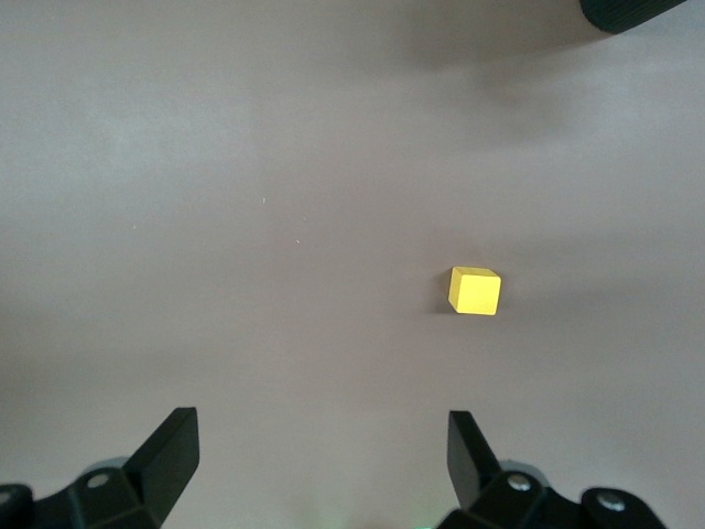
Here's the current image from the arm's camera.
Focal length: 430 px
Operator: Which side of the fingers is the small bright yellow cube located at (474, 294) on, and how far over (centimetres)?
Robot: Right by 15.6 centimetres
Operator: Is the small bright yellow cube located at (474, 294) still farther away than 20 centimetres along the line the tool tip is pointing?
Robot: Yes
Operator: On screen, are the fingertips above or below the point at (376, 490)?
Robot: Above
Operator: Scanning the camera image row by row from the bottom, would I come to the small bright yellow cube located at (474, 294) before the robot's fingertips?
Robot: No
